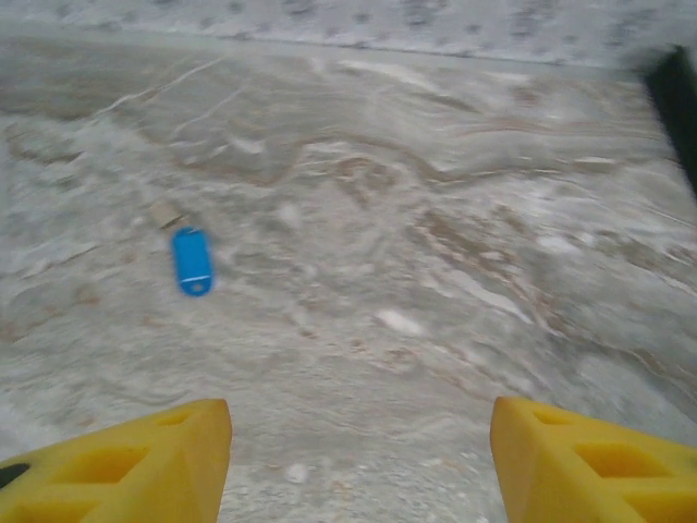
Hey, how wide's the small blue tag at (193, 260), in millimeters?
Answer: 23 mm.
